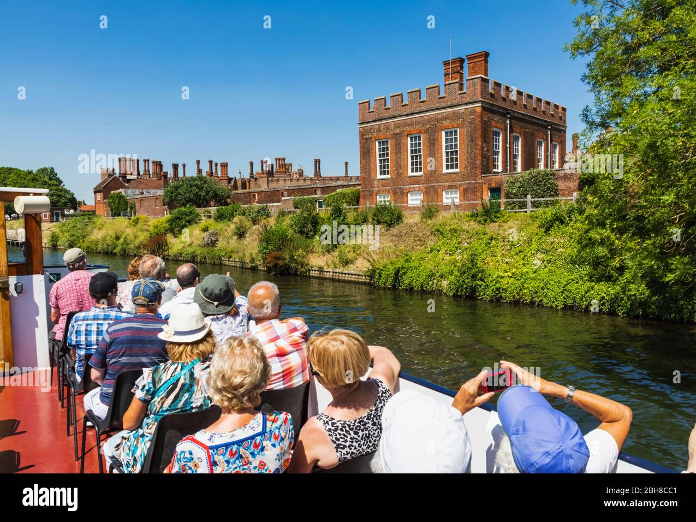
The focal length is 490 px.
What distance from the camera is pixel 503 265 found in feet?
62.0

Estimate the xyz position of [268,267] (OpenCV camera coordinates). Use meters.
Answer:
(-4.54, 0.36, 28.21)

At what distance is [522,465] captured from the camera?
2130 millimetres

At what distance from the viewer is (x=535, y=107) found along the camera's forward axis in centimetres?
3116

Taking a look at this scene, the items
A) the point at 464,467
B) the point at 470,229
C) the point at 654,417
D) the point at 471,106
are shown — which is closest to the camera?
the point at 464,467

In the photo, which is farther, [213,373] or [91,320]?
[91,320]

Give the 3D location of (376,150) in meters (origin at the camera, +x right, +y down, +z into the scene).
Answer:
(1.83, -7.00, 31.30)

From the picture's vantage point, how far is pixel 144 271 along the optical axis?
5454 millimetres

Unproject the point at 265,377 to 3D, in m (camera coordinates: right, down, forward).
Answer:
(-0.42, 0.59, 2.54)

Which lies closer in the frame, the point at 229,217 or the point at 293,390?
the point at 293,390

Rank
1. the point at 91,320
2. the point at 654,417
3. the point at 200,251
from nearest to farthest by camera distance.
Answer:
the point at 91,320
the point at 654,417
the point at 200,251

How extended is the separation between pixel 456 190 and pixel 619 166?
51.1ft

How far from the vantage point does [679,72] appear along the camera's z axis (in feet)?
40.4

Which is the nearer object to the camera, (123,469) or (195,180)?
(123,469)

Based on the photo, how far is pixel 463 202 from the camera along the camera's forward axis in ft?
81.0

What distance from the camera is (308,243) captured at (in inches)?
1071

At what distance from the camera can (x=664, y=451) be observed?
7119 mm

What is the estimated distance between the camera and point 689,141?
10.2 metres

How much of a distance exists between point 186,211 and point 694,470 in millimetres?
43148

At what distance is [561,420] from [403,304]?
16181 millimetres

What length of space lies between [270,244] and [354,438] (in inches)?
1056

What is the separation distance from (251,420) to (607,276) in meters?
15.7

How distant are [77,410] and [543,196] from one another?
23082mm
